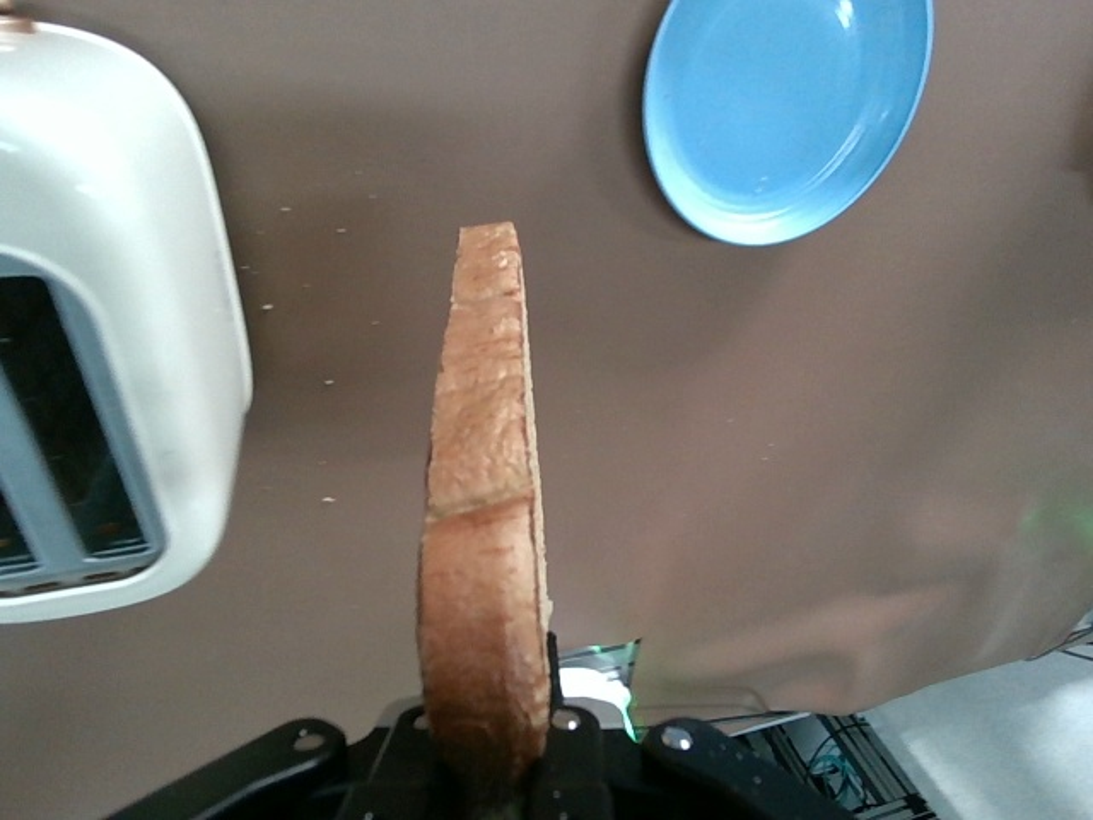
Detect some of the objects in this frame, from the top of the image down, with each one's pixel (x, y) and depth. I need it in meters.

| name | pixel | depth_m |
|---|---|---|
| blue plate | [765, 120] | 0.435 |
| white toaster | [125, 369] | 0.244 |

